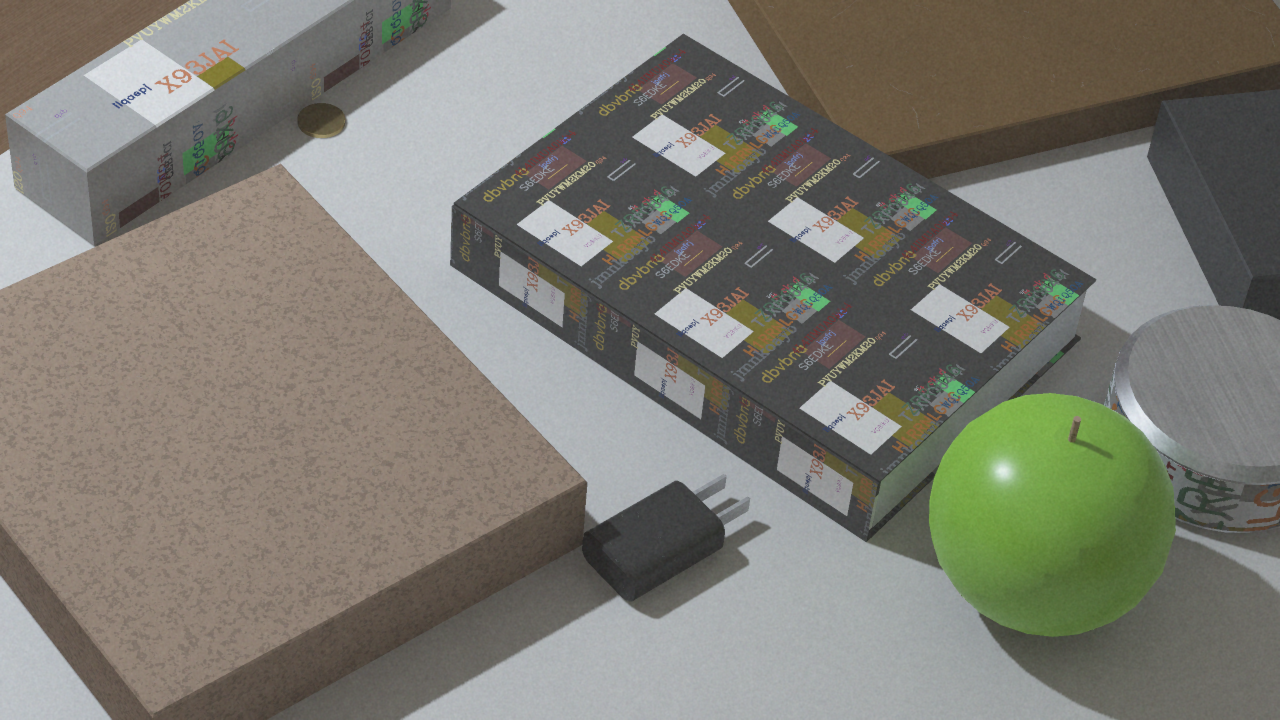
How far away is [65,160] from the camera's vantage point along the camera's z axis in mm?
1038

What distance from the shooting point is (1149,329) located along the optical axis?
101.8 cm

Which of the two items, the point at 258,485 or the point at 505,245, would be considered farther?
the point at 505,245

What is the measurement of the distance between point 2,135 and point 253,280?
40.93 inches

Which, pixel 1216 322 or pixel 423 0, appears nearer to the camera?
pixel 1216 322

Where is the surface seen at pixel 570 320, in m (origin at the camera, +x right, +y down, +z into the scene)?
(-0.025, -0.014, 1.033)

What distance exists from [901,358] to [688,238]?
93mm

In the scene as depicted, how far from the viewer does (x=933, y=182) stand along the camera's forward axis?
42.04 inches

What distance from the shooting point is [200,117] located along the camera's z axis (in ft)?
3.508

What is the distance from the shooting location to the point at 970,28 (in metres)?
1.149

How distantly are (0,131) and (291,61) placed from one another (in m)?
0.950

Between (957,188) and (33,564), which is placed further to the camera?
(957,188)

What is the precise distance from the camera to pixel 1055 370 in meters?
1.050

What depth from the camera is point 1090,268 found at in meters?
1.088

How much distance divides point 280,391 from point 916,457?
8.68 inches

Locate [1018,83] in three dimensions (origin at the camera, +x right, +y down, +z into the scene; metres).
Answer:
(0.150, -0.110, 1.128)

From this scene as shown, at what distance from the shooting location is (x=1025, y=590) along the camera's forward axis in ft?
3.022
